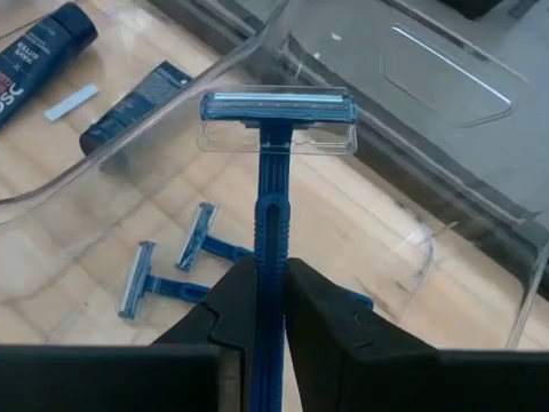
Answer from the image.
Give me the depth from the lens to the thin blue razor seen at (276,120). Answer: approximately 9.9 centimeters
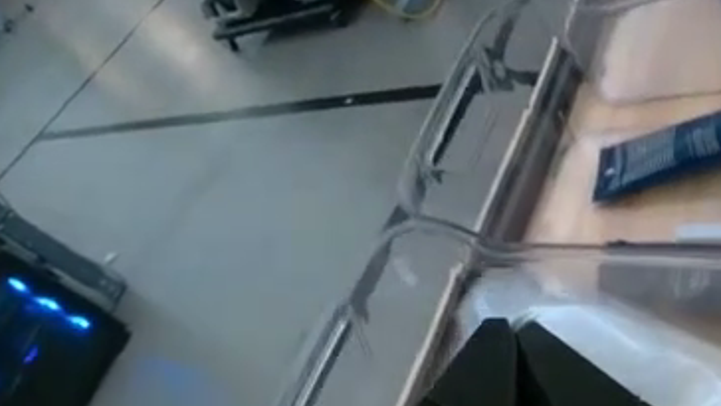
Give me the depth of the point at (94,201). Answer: approximately 328.0 centimeters
